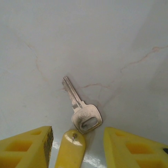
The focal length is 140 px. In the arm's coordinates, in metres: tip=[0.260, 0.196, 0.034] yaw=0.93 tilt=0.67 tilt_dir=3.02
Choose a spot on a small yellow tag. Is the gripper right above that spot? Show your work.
Small yellow tag: pixel (70, 148)
Spot straight below the gripper: (88, 126)
Error right in the image ≈ -0.013 m
Error up in the image ≈ -0.019 m
Image right, in the arm's axes = (cos(yaw), sin(yaw)) = (cos(0.93), sin(0.93)) = (0.598, 0.802)
Image up, in the arm's axes = (-sin(yaw), cos(yaw)) = (-0.802, 0.598)
Move = error right · image right + error up · image up = -0.013 · (0.598, 0.802) + (-0.019) · (-0.802, 0.598) = (0.007, -0.022) m
Goal = tip + move = (0.260, 0.196) + (0.007, -0.022) = (0.267, 0.174) m
Length of the move = √(0.007² + (-0.022)²) = 0.023 m
Lined up (within 0.02 m)? 0.023 ≥ 0.02, so no
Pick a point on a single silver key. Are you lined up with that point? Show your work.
Single silver key: pixel (82, 110)
Spot straight below the gripper: (88, 126)
Error right in the image ≈ -0.006 m
Error up in the image ≈ 0.013 m
Image right, in the arm's axes = (cos(yaw), sin(yaw)) = (cos(0.93), sin(0.93)) = (0.598, 0.802)
Image up, in the arm's axes = (-sin(yaw), cos(yaw)) = (-0.802, 0.598)
Move = error right · image right + error up · image up = -0.006 · (0.598, 0.802) + 0.013 · (-0.802, 0.598) = (-0.014, 0.003) m
Goal = tip + move = (0.260, 0.196) + (-0.014, 0.003) = (0.246, 0.199) m
Length of the move = √((-0.014)² + 0.003²) = 0.014 m
Lined up (within 0.02 m)? 0.014 < 0.02, so yes
